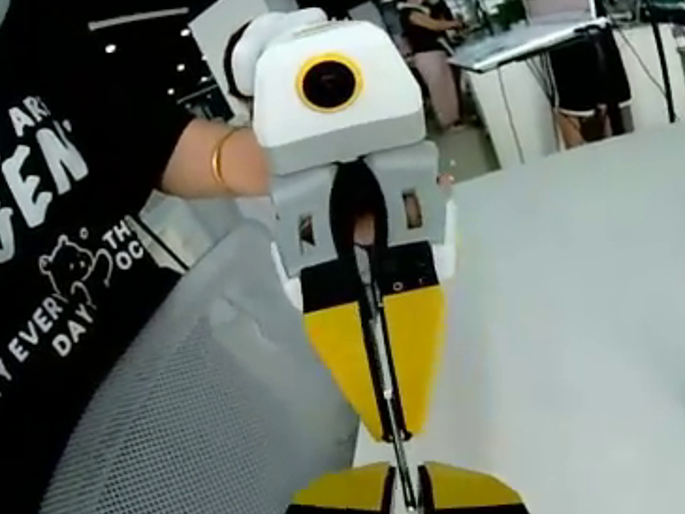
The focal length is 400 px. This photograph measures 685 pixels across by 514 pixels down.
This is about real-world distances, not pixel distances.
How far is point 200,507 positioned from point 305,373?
15.6cm

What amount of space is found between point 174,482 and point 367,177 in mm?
226

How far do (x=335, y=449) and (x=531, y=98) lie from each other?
5.624ft

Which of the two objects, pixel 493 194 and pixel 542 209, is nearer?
pixel 542 209

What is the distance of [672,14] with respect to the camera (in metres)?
1.07

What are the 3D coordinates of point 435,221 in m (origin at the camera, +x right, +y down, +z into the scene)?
(0.035, -0.014, 0.148)

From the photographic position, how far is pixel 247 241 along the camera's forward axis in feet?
1.25

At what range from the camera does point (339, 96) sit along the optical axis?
0.513 ft

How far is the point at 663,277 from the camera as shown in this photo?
25.3cm

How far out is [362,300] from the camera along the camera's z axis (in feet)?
0.44

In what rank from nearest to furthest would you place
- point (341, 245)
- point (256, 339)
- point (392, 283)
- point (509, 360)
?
point (392, 283) → point (341, 245) → point (509, 360) → point (256, 339)

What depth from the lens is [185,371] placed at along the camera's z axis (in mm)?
271

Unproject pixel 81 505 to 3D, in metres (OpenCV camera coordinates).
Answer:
(-0.163, 0.142, 0.165)

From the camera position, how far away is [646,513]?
13.1 cm

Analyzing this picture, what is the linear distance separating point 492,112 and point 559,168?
145.4 cm

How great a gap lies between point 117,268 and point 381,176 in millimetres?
224

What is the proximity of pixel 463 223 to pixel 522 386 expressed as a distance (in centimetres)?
27.1

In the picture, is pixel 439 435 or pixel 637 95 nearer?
pixel 439 435

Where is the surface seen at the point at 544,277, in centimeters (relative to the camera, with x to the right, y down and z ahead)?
(18.5, 1.7, 33.2)

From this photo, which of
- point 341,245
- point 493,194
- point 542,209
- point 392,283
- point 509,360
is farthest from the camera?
point 493,194

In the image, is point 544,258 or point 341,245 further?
point 544,258

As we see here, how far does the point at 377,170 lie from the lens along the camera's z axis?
0.18 meters

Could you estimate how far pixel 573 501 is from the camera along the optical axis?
16.4 cm
